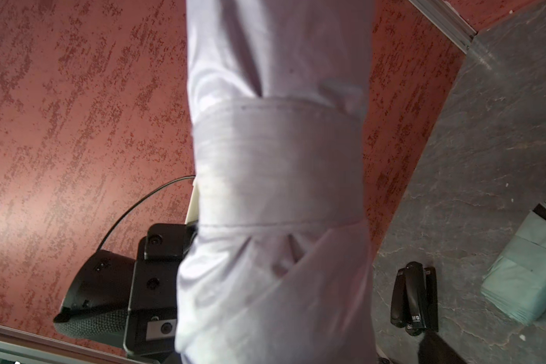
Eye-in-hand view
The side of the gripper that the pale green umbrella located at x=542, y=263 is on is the right.
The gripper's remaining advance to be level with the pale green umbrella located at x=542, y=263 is 181 mm.
